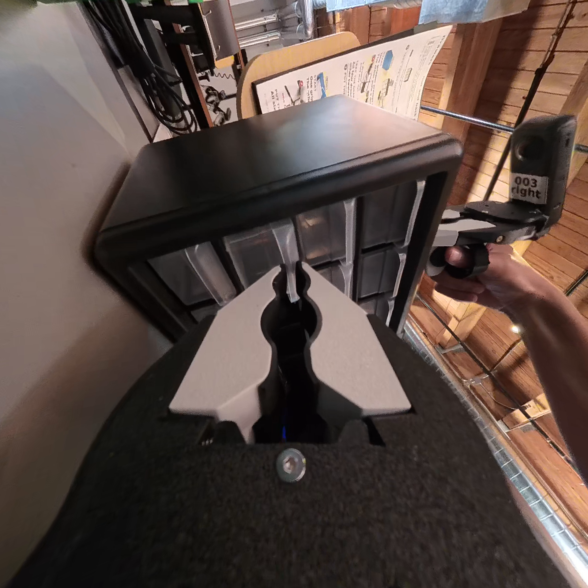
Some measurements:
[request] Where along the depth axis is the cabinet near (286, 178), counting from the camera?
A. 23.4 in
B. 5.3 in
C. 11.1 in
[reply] B.
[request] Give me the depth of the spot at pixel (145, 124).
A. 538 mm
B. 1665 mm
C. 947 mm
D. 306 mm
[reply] D.
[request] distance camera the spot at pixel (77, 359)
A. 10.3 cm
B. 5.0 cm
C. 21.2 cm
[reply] A.
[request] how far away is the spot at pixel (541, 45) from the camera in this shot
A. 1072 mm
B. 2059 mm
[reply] B.
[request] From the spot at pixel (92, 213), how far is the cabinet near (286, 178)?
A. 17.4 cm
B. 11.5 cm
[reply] B.
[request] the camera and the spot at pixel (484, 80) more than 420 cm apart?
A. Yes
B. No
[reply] B.
